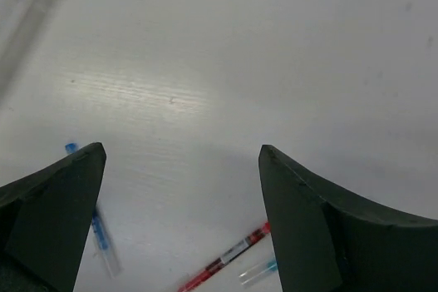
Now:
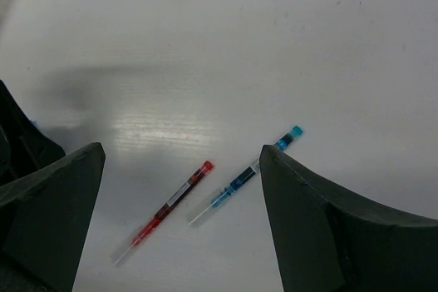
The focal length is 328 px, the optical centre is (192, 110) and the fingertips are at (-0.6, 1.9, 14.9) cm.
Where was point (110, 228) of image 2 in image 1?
[155, 273]
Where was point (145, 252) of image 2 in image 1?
out of view
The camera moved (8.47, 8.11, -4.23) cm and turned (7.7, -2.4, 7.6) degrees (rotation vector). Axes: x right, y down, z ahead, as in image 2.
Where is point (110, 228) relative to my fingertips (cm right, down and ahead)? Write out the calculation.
Same point in image 1: (155, 273)
Lens distortion: small
Without the rotation = (155, 273) rotated by (-7.7, 2.4, -7.6) degrees = (193, 335)
Shift in y = 335 − 228 = 107 px
Pixels from centre = 335 − 110 = 225 px
Depth = (focal length × move down − pixels from centre × move ahead) ÷ shift = (328 × 8.11 − 225 × (-4.23)) ÷ 107 = (2660.08 − (-951.75)) ÷ 107 = 3611.83 ÷ 107 = 33.8 cm
Right of the camera = (x − centre x) × depth ÷ focal length = (110 − 192) × 33.8 ÷ 328 = -8.4 cm
Down from the camera = (y − centre y) × depth ÷ focal length = (228 − 110) × 33.8 ÷ 328 = 12.2 cm
From the fingertips = (right, down, depth) − fingertips = (-8.4, 12.2, 33.8) − (-0.6, 1.9, 14.9) = (-7.8, 10.3, 18.9) cm
Between the fingers? no
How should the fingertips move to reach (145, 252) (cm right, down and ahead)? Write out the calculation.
Same point in image 1: out of view, so can't triangulate
Depth by eye ≈ 32.4 cm
Right of the camera ≈ -4.8 cm
Down from the camera ≈ 14.1 cm
From the fingertips = (right, down, depth) − fingertips = (-4.8, 14.1, 32.4) − (-0.6, 1.9, 14.9) = (-4.2, 12.2, 17.5) cm
Between the fingers? no
